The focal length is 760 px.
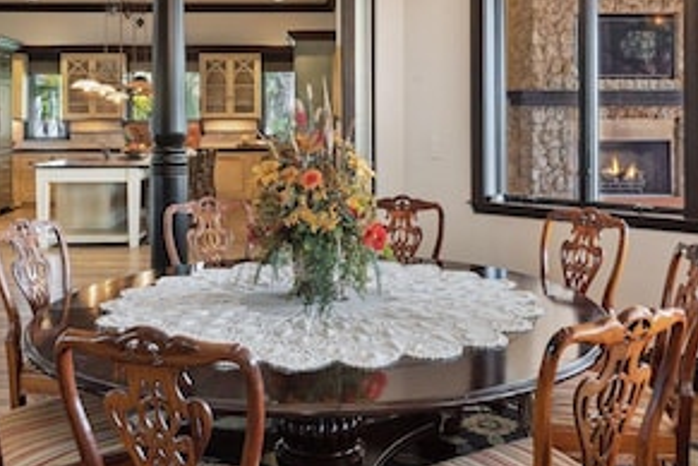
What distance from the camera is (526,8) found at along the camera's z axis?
15.3 ft

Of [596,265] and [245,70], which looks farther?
[245,70]

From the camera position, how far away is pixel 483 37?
465 cm

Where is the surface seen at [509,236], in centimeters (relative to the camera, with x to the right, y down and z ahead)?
(97, 0, 471)

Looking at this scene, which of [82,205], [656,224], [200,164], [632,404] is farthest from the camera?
[200,164]

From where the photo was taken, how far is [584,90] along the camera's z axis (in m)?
4.40

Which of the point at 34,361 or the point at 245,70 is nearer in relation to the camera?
the point at 34,361

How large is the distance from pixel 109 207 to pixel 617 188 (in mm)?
5541

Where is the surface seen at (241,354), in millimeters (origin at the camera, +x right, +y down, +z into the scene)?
(-201, 216, 1433)

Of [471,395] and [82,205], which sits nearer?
[471,395]

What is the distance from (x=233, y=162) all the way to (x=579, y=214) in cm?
752

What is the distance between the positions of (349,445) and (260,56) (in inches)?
372

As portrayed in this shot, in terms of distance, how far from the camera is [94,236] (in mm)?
8057

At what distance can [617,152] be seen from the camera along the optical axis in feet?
14.5

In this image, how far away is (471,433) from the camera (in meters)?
3.38

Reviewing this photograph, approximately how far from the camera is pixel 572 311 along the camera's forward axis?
2584 mm

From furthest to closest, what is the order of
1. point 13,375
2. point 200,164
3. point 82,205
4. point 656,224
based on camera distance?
point 200,164 > point 82,205 > point 656,224 > point 13,375

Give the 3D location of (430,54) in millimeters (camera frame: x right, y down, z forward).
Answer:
(539, -1194, 4934)

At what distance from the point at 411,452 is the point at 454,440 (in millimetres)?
263

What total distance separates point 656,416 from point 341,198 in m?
1.03

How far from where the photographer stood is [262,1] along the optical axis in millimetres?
10833

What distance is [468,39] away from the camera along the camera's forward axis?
474 cm

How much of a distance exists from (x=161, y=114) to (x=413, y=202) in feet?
6.34
